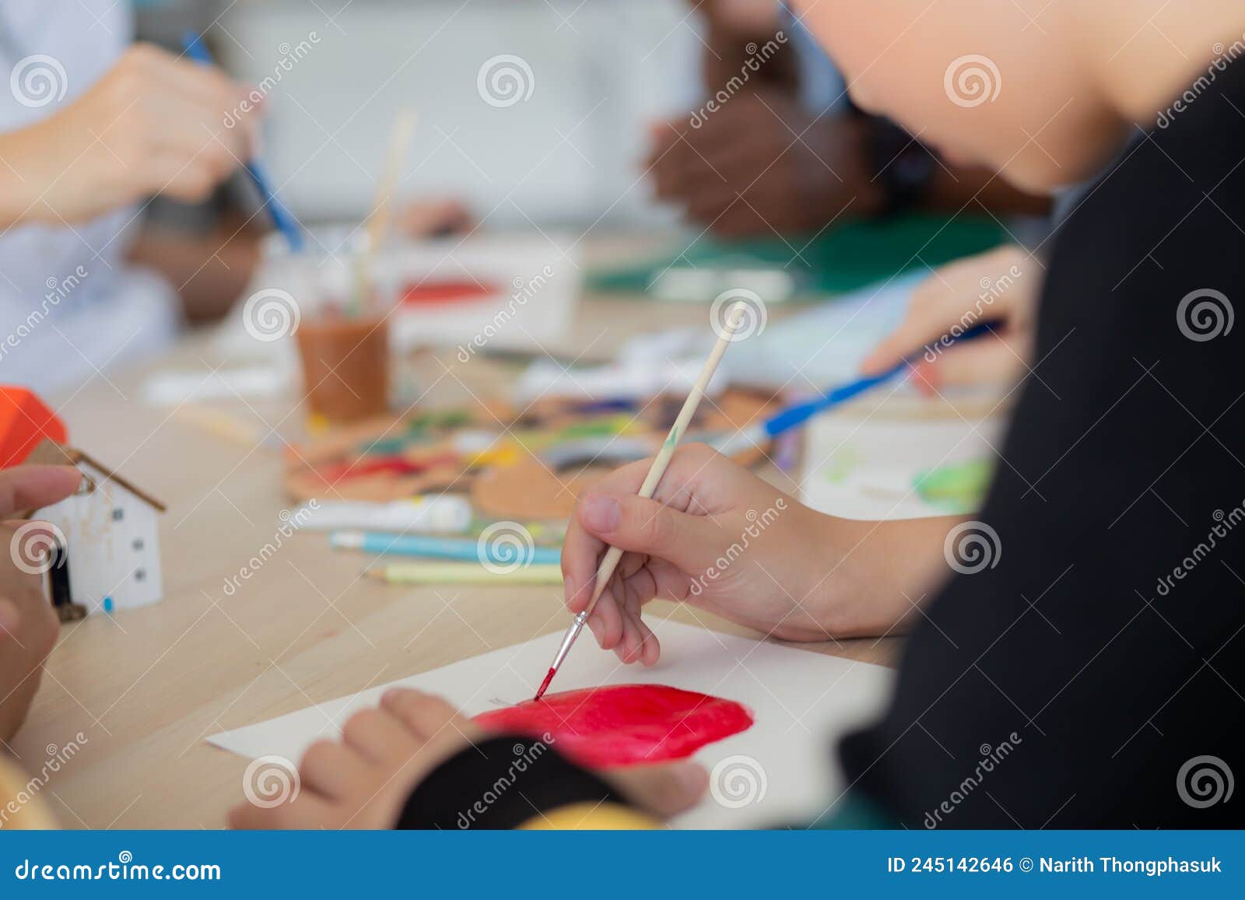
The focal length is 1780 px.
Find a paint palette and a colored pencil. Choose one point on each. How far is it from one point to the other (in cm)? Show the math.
Paint palette: at (502, 450), depth ≈ 99.8 cm
Colored pencil: at (441, 548), depth ≈ 86.1 cm
Gap across the image ≈ 5.2 cm
Depth gap = 99.8 - 86.1 = 13.7 cm
Straight-line distance = sqrt(gap across the image^2 + depth gap^2) = sqrt(5.2^2 + 13.7^2) = 14.7 cm
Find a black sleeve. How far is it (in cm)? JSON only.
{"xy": [499, 786], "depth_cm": 64.4}
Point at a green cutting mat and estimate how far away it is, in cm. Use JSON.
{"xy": [823, 255], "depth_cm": 146.6}
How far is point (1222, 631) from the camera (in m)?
0.633
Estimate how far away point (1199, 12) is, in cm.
62.7
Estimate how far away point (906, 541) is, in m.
0.805
